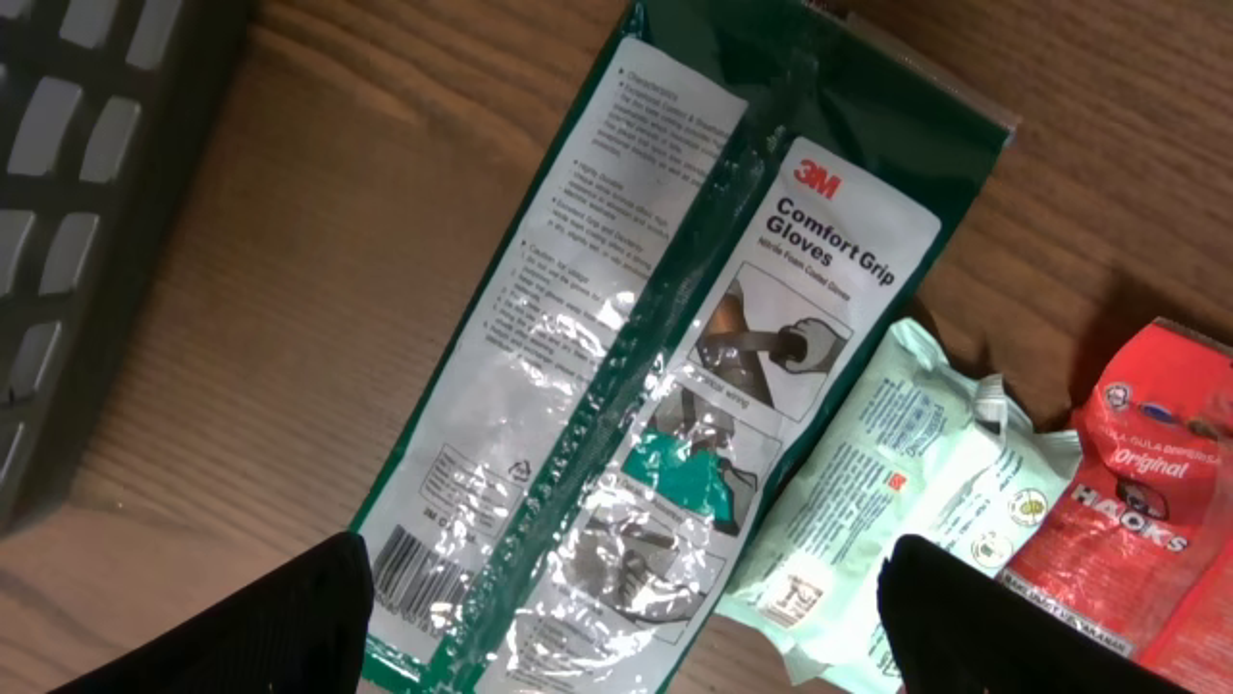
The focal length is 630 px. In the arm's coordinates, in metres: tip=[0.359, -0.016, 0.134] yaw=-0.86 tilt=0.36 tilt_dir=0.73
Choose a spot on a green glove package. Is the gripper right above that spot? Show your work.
Green glove package: at (767, 164)
Where the gripper would land: (622, 408)
Error right in the image ~ 0.048 m
Error up in the image ~ 0.084 m
Image right, in the arm's axes = (cos(yaw), sin(yaw)) = (cos(-0.86), sin(-0.86)) = (0.652, -0.758)
Image up, in the arm's axes = (-sin(yaw), cos(yaw)) = (0.758, 0.652)
Move = error right * image right + error up * image up = 0.048 * (0.652, -0.758) + 0.084 * (0.758, 0.652) = (0.095, 0.018) m
Target = tip + move = (0.359, -0.016) + (0.095, 0.018) = (0.454, 0.002) m
Length of the move = sqrt(0.095**2 + 0.018**2) = 0.097 m
Lined up (within 0.02 m)? 0.097 >= 0.02, so no
